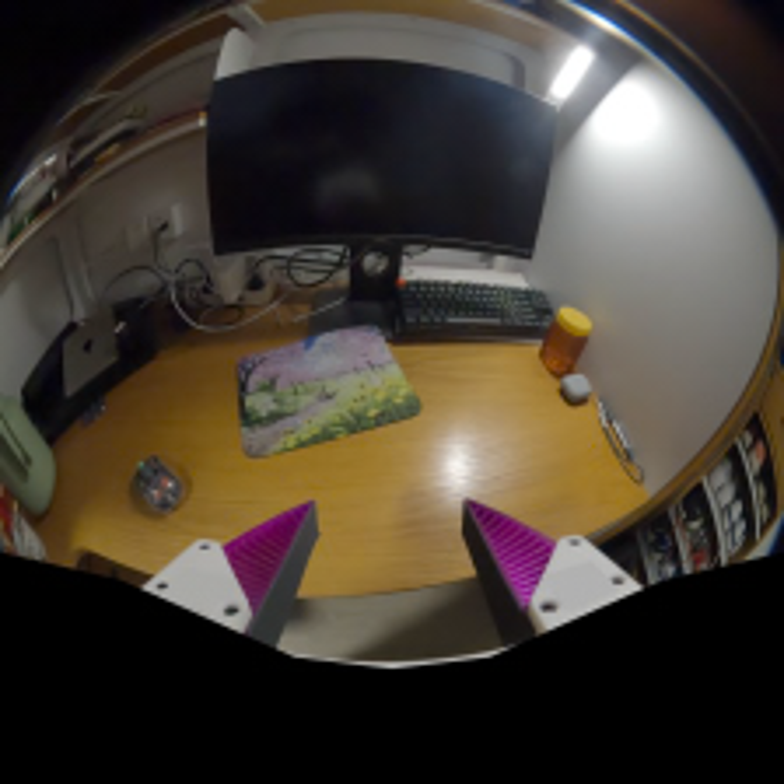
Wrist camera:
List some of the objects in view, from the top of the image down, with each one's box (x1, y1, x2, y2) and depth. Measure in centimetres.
- black cable: [287, 248, 350, 287], 57.2 cm
- black keyboard: [396, 280, 553, 343], 54.8 cm
- orange bottle: [539, 308, 592, 378], 48.8 cm
- floral mouse pad: [238, 326, 420, 458], 46.9 cm

